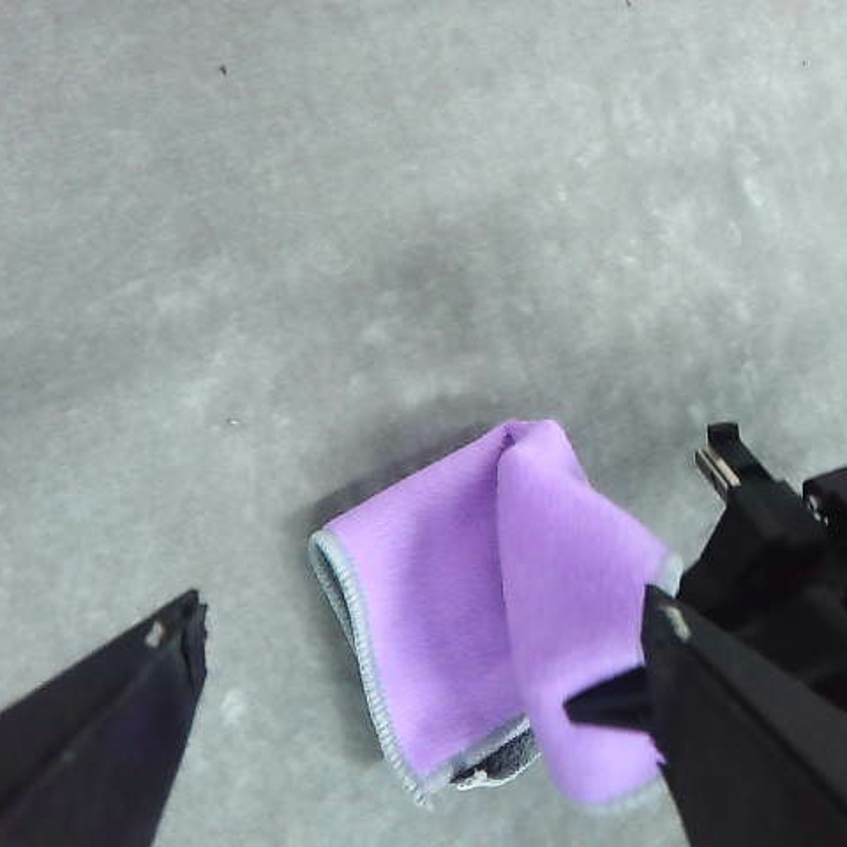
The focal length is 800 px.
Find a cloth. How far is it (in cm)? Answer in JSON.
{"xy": [486, 581], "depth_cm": 30.0}
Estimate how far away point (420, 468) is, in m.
0.318
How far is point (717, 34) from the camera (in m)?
0.450
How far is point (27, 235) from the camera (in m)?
0.264
